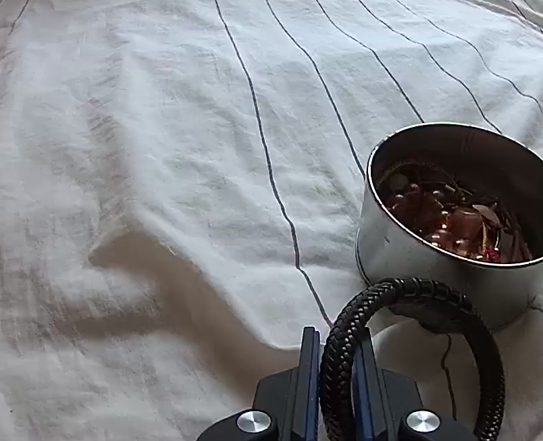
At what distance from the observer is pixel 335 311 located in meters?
0.16

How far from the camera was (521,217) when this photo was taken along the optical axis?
0.628 ft

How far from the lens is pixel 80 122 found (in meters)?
0.22

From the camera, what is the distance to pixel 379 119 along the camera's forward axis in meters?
0.26

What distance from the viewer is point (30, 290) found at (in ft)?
0.50

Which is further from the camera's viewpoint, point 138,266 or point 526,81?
point 526,81

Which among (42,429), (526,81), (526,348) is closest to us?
(42,429)

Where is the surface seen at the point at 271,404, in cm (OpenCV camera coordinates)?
(-0.1, 4.1, 8.7)

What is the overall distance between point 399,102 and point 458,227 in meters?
0.12

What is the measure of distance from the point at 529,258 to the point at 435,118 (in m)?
0.12

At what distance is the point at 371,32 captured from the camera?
1.204ft

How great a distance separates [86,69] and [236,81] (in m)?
0.12

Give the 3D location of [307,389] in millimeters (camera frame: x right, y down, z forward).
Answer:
(8, 39, 90)

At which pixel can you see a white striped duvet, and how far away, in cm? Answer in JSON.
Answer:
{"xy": [130, 134], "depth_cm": 20.2}

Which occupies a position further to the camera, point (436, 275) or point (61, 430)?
point (436, 275)

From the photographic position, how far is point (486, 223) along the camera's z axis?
19.3 centimetres

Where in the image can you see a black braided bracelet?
[403,300]

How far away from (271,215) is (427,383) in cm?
10.1

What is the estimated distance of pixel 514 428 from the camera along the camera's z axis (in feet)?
0.42
